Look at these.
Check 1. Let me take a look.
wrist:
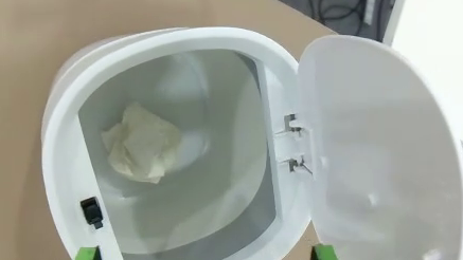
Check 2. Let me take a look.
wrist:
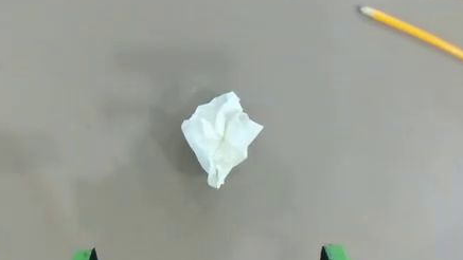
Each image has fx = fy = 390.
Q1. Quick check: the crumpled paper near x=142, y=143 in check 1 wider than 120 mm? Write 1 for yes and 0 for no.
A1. 0

